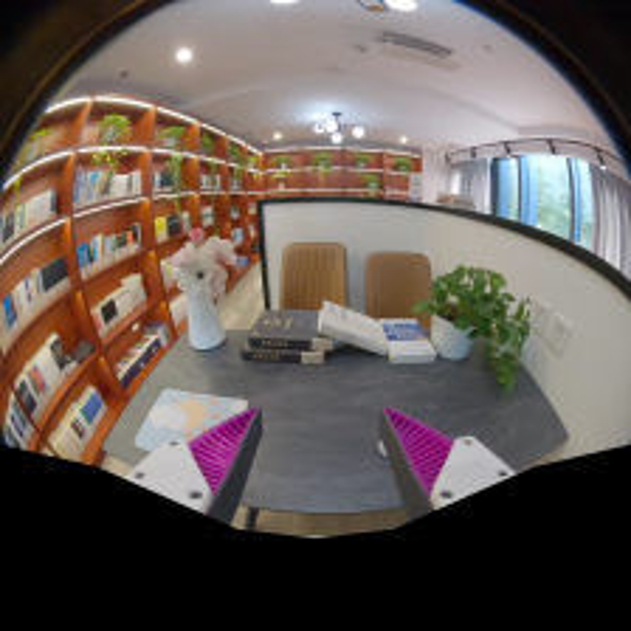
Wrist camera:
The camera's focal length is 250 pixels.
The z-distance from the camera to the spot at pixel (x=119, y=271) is 57.8 inches.
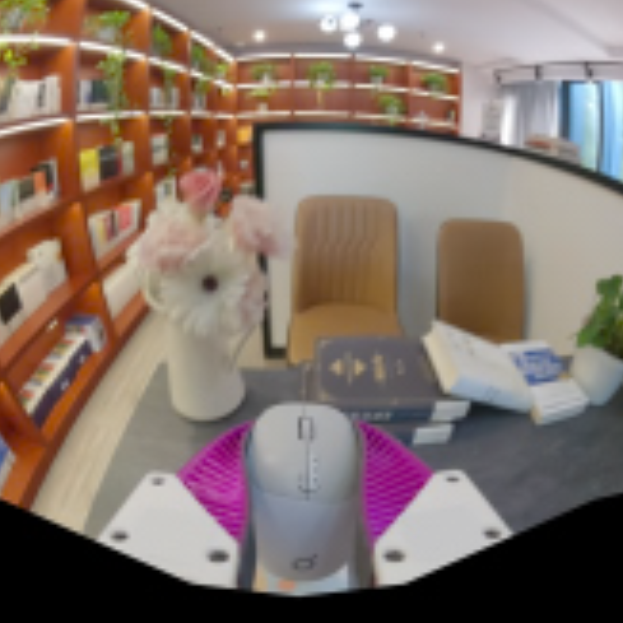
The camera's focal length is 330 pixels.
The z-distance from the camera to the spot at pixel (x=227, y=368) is 19.5 inches.
